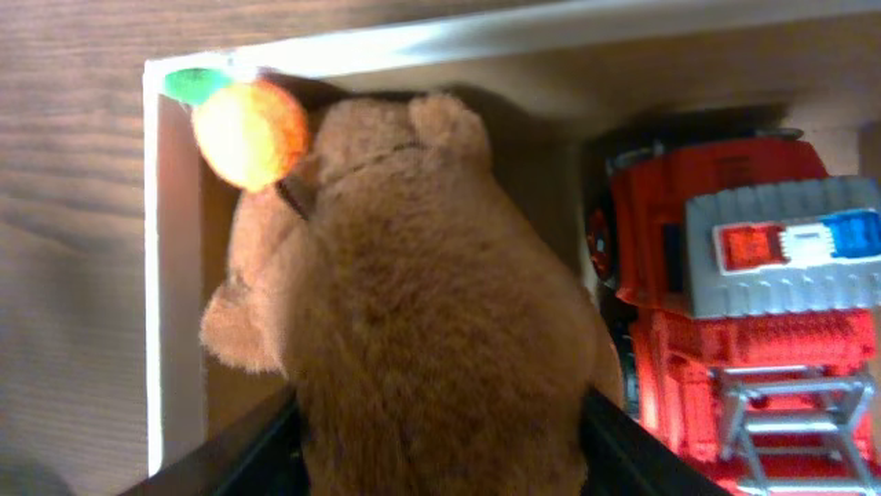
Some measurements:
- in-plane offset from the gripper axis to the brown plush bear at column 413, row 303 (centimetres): 0.4 left; 2.9 up
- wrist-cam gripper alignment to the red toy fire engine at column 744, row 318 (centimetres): 7.2 right; 1.3 up
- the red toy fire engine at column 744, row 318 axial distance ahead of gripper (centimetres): 1.6
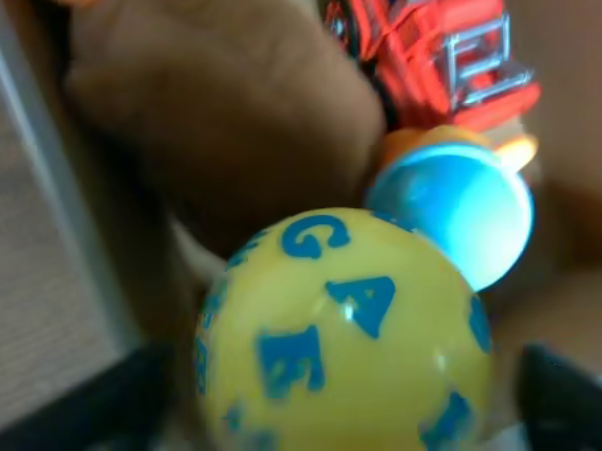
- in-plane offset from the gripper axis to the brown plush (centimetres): 3.1 left; 4.4 up
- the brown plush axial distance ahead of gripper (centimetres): 4.3
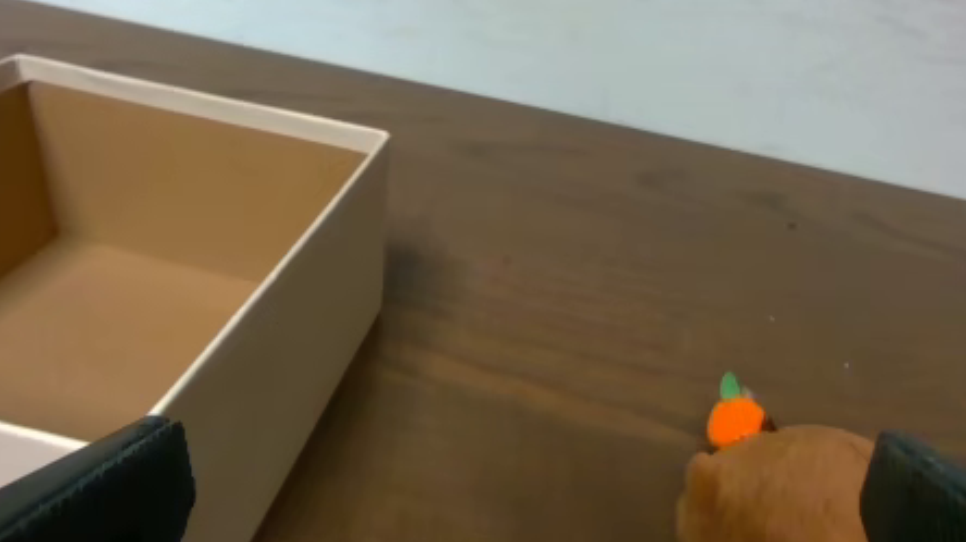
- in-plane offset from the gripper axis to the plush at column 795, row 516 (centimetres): 8.1 right; 9.2 down
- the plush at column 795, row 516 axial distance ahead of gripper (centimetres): 8.0
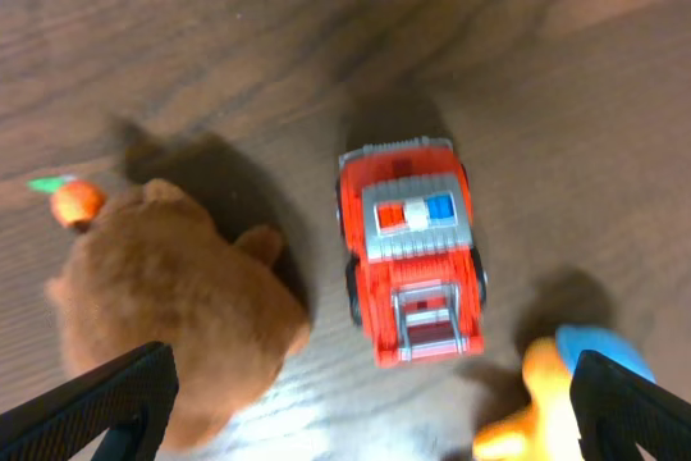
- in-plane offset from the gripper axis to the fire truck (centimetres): 1.6 right; 0.0 up
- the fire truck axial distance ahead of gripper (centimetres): 6.4
